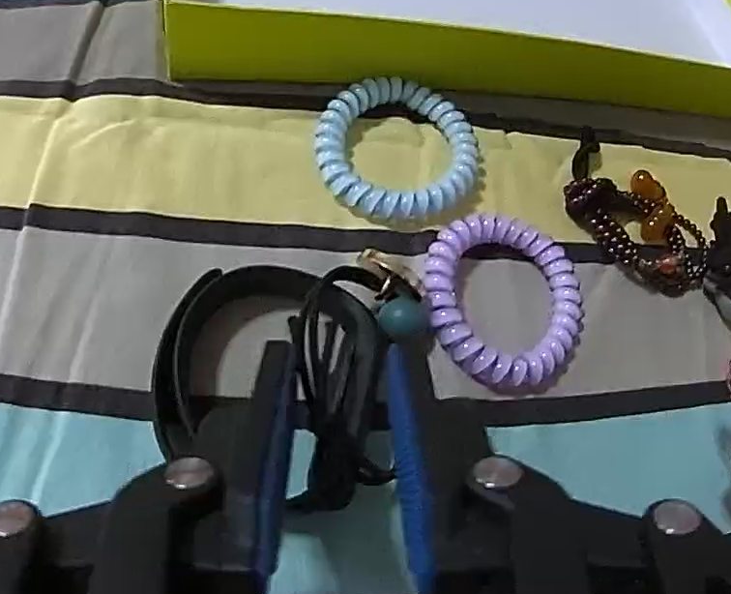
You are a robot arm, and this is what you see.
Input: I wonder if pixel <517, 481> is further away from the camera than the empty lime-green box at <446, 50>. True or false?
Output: False.
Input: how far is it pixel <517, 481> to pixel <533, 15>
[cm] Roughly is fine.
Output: 22 cm.
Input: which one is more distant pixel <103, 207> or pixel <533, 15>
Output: Pixel <533, 15>.
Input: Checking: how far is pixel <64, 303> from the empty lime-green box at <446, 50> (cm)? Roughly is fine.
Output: 14 cm.
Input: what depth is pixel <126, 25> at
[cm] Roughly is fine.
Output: 19 cm.
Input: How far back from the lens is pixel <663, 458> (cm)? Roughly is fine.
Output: 16 cm.
